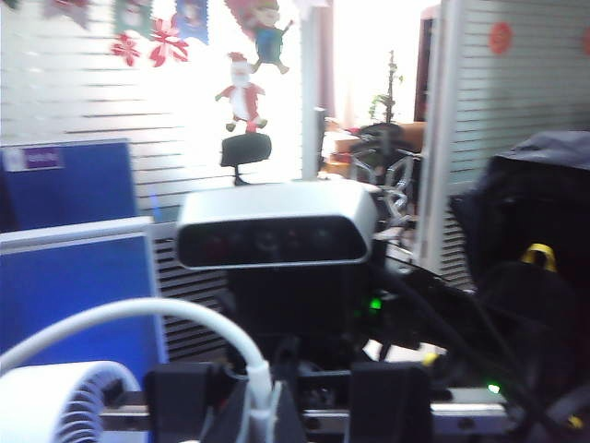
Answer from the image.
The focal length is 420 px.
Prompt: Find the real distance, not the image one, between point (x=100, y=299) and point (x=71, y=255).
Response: approximately 3.2 in

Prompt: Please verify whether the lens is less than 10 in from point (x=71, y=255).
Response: no

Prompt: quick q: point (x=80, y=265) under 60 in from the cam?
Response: yes

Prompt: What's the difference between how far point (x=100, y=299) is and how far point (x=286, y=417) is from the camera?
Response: approximately 21.9 in

